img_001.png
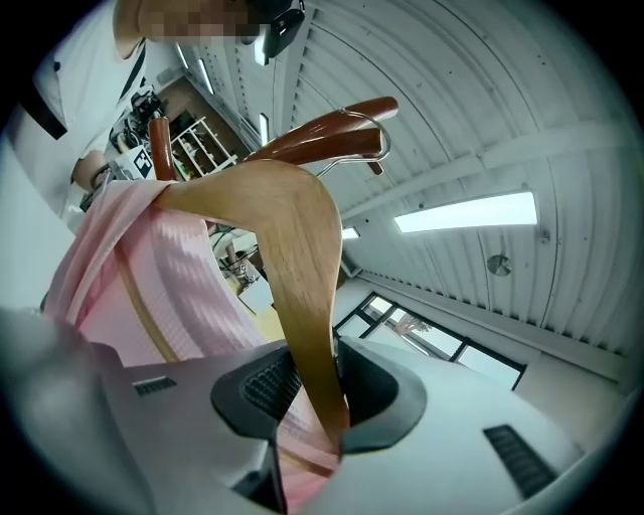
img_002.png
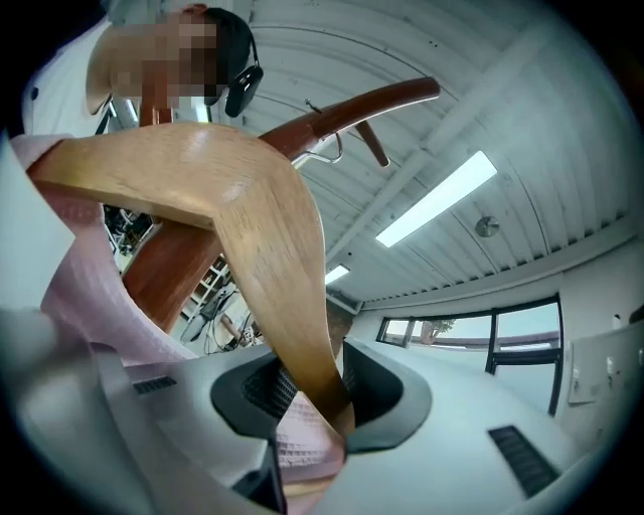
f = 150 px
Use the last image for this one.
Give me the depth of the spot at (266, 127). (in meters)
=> approximately 1.31m
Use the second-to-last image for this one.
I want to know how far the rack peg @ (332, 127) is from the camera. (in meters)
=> approximately 0.13m
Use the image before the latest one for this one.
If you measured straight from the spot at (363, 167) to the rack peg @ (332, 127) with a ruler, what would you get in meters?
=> approximately 2.01m
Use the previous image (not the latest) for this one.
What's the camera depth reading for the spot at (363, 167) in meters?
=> approximately 1.74m
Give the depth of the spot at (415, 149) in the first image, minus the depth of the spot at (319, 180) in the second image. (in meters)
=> -0.67m
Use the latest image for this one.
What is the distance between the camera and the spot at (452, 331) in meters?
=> approximately 1.90m
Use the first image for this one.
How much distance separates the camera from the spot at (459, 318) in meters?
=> approximately 1.74m
